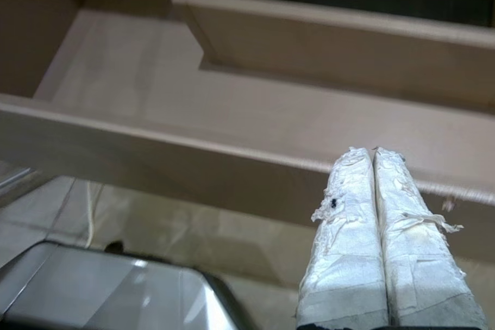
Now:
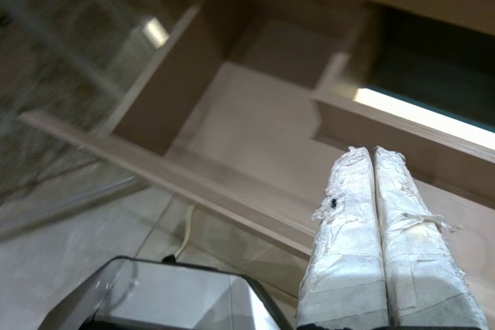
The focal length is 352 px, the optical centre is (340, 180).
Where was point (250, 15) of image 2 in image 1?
out of view
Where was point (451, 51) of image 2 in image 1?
out of view
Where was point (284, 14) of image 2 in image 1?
out of view
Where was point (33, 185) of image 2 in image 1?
out of view
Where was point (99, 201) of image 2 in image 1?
out of view
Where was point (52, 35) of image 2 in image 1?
out of view
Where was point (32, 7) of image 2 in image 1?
out of view
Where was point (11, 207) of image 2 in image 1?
out of view
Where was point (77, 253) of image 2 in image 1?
out of view
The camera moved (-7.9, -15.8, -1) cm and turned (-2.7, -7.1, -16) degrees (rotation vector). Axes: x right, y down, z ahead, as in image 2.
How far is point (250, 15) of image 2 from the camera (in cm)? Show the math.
Match in image 1: out of view, so can't triangulate
Depth by eye ≈ 55.8 cm
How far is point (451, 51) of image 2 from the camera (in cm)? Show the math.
Match in image 1: out of view, so can't triangulate
Depth by eye ≈ 54.4 cm
